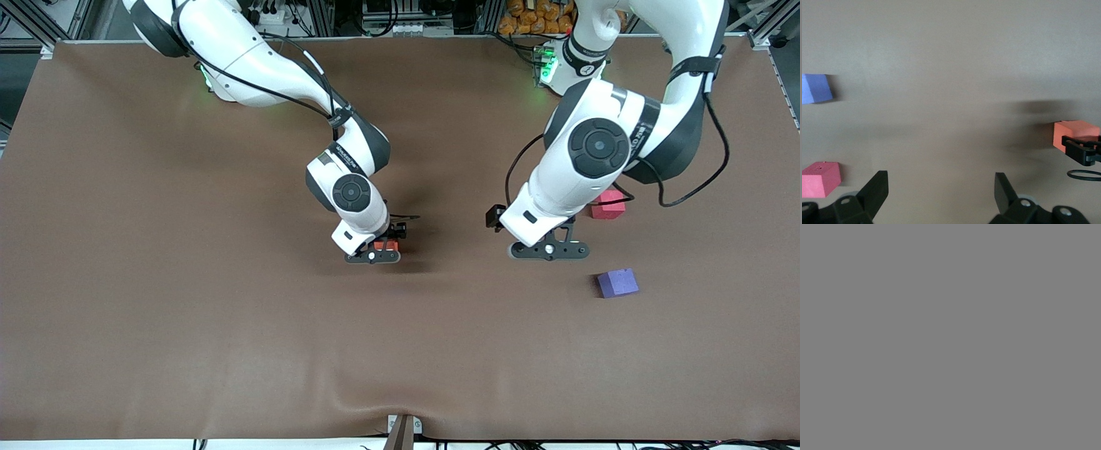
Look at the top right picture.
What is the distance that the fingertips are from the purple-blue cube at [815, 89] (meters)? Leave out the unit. 0.37
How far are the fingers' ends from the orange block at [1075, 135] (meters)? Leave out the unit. 0.33
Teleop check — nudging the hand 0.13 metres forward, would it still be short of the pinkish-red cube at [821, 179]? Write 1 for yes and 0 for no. 1
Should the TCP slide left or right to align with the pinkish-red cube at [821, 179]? left
